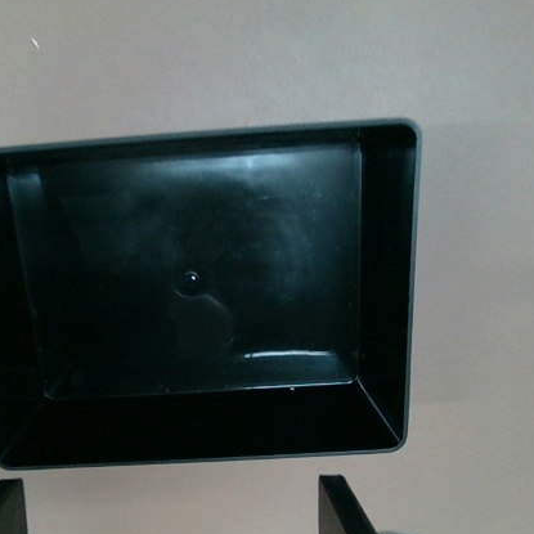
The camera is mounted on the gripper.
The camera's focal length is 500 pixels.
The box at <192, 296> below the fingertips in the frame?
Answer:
Nope.
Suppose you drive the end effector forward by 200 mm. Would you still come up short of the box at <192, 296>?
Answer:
Yep.
